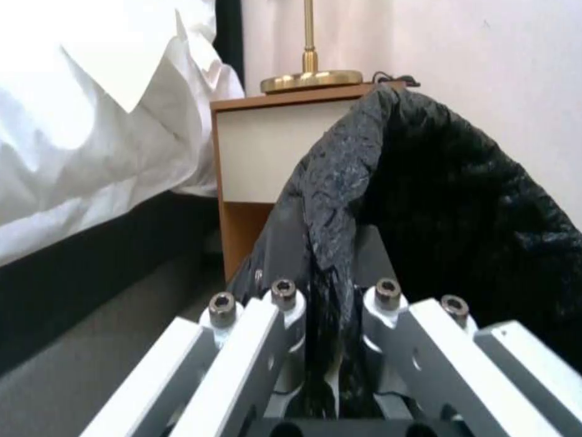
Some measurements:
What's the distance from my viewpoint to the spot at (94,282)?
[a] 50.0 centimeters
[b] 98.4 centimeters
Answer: [a] 50.0 centimeters
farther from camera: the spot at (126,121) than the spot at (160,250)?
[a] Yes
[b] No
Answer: [b] No
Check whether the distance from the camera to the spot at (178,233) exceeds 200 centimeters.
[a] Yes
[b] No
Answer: [b] No
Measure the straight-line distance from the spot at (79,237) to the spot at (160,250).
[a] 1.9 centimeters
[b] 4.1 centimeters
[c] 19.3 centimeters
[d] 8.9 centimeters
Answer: [c] 19.3 centimeters
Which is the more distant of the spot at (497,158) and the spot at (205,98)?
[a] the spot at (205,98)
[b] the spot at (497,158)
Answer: [a] the spot at (205,98)
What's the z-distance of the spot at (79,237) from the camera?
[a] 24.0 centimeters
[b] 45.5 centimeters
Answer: [b] 45.5 centimeters
